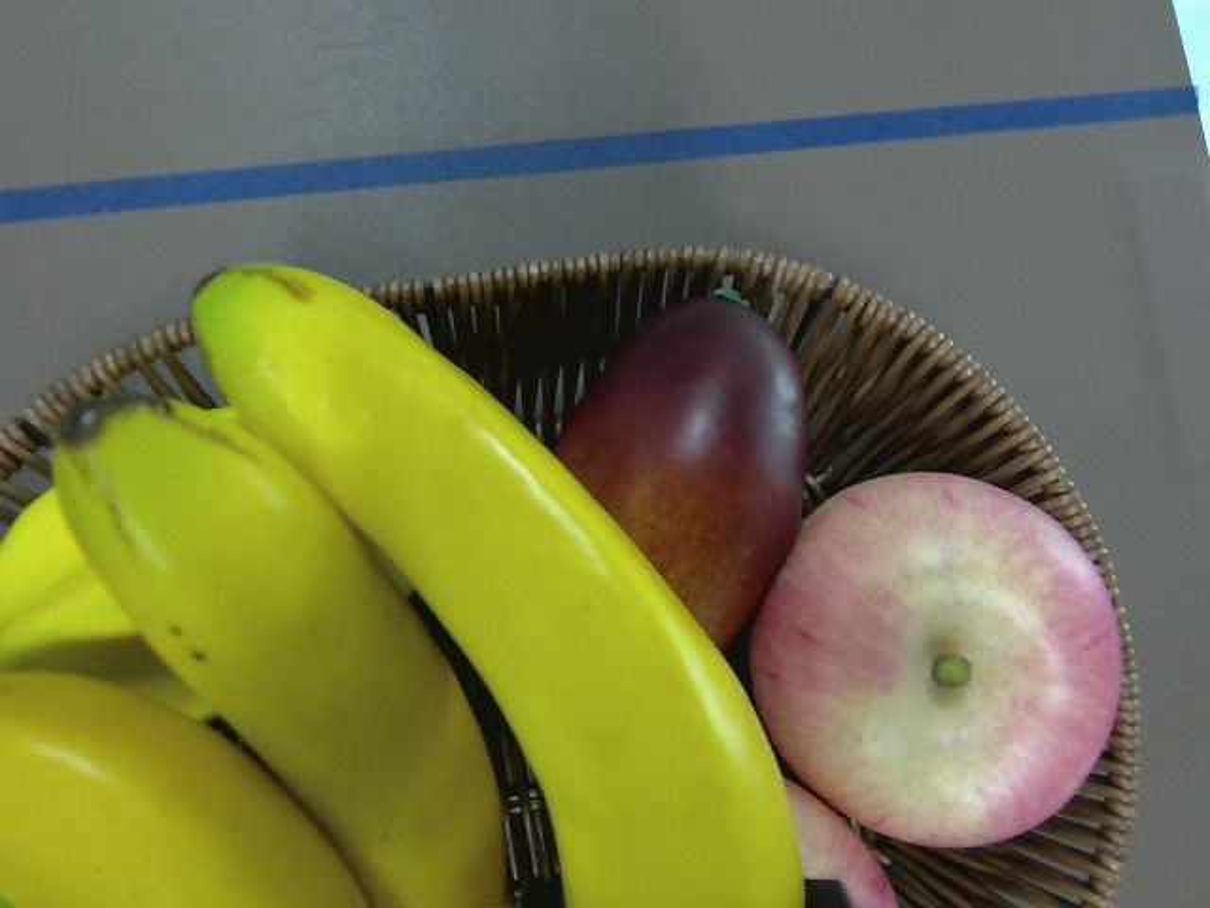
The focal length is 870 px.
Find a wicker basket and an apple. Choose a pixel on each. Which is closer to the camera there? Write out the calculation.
Wicker basket: pixel (900, 401), depth ≈ 24.6 cm
Apple: pixel (934, 651), depth ≈ 18.6 cm
Comparison: 18.6 < 24.6
Closer: apple
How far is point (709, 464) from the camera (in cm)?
19.1
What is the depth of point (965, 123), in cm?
29.1
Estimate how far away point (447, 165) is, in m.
0.273
